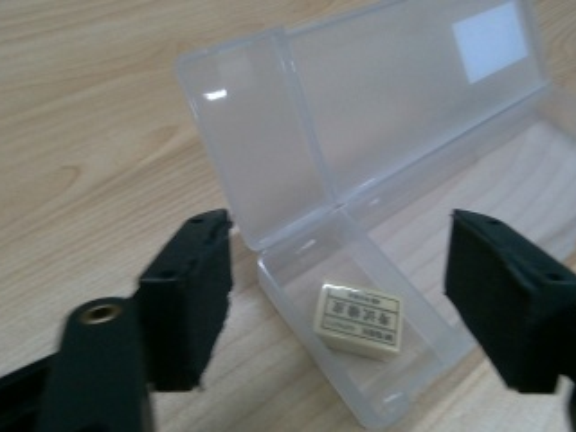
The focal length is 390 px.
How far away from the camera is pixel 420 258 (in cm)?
17.5

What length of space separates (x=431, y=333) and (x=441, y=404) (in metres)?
0.026

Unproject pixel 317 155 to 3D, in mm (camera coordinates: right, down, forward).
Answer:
(12, -24, 158)

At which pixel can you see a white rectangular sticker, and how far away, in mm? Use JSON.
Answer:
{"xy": [488, 42], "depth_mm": 206}

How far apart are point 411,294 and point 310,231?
0.048 metres

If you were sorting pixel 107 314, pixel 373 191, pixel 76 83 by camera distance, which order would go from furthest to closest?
1. pixel 76 83
2. pixel 373 191
3. pixel 107 314

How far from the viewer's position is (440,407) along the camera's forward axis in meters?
0.141

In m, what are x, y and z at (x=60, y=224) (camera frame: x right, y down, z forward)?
(-0.097, 0.003, 0.170)

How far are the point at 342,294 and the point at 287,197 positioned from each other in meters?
0.044

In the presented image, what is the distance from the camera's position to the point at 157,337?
0.073 m

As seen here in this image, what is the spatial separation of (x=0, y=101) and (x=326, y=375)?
0.210 m

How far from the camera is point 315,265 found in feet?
0.553

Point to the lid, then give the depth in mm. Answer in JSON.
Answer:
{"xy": [386, 99], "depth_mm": 174}

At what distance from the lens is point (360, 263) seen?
0.169 metres

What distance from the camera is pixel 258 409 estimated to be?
13.6cm

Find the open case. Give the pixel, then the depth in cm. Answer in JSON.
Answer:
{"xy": [425, 229], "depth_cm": 18.4}

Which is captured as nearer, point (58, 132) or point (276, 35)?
point (276, 35)

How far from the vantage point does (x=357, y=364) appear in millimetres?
147

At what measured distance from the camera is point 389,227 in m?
0.183

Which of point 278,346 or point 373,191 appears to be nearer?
point 278,346

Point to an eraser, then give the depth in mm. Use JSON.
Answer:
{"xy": [359, 319], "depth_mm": 147}
